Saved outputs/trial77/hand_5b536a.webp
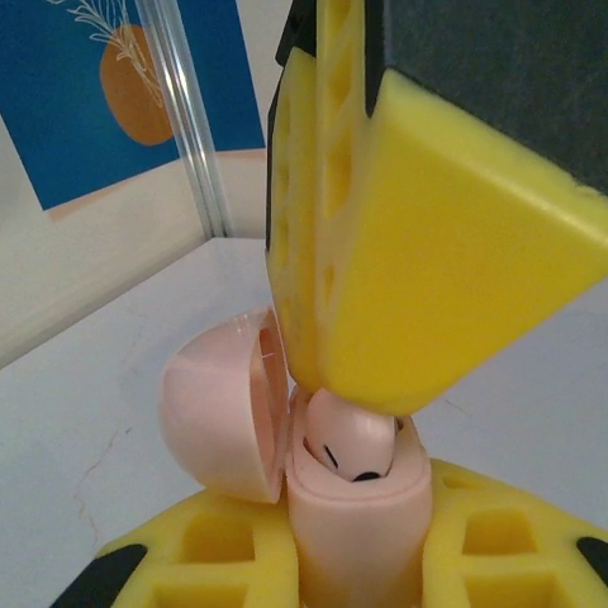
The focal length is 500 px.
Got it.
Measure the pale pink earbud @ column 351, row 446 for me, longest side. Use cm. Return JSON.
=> {"answer_cm": 1.2}
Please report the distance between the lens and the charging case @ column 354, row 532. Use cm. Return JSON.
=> {"answer_cm": 6.1}
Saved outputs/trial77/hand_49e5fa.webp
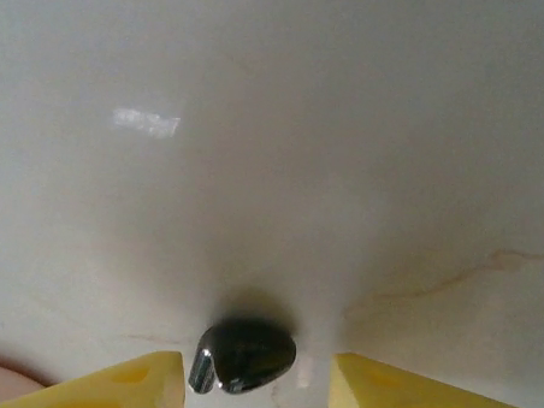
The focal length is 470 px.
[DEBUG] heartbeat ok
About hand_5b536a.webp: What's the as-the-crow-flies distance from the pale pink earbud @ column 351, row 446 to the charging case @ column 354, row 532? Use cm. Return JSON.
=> {"answer_cm": 1.0}
